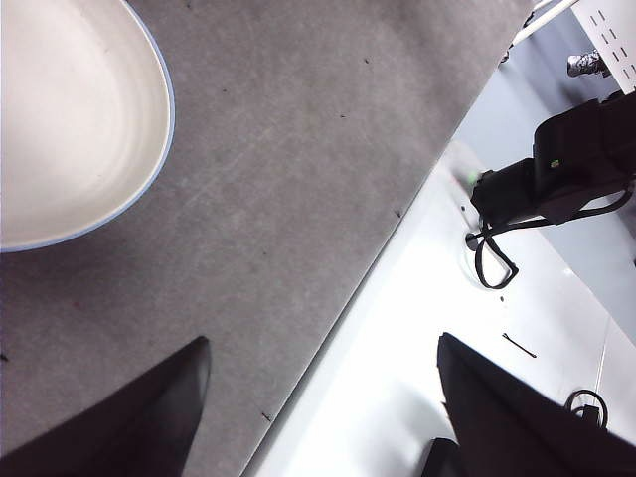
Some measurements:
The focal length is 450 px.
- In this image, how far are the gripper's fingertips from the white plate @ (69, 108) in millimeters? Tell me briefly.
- I estimate 244 mm.
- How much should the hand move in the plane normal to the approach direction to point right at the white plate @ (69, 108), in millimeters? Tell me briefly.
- Move 156 mm to the left and 49 mm up.
